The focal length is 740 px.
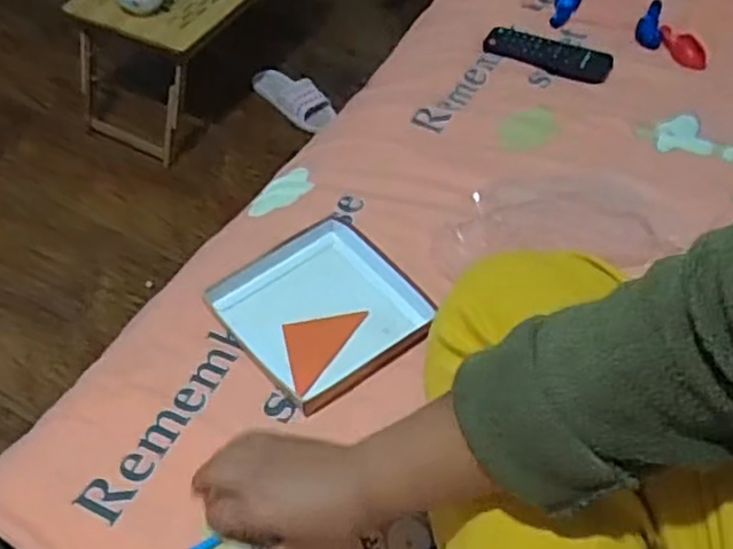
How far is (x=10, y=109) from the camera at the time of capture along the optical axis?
1.705m

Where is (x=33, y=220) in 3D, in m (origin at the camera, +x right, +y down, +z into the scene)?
(-0.677, -0.109, 1.466)

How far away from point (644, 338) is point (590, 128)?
2.083 ft

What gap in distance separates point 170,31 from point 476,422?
4.054ft

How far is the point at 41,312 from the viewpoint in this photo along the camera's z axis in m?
1.301

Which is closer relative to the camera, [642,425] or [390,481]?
[642,425]

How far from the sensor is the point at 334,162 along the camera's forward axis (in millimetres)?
900

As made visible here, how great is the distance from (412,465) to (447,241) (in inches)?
14.77

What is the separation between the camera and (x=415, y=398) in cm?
68.2

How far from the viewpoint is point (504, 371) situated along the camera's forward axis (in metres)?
0.429

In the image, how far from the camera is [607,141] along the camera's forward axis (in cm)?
93.5

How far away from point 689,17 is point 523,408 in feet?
2.923

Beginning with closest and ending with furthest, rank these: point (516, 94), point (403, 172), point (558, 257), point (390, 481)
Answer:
point (390, 481)
point (558, 257)
point (403, 172)
point (516, 94)

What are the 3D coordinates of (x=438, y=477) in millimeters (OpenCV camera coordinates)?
(44, 127, 457)

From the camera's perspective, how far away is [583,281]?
52.5cm

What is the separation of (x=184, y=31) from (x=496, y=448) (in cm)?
124.6

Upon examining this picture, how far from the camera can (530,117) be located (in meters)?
0.966

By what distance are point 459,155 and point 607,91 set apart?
0.812 ft

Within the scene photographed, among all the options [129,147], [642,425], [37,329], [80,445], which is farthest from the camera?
[129,147]

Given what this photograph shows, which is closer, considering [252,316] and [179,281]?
[252,316]

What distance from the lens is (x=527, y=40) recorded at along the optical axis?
3.499 ft

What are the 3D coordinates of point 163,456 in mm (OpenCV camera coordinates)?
(-176, 157, 620)

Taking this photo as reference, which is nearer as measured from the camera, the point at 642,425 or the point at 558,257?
the point at 642,425
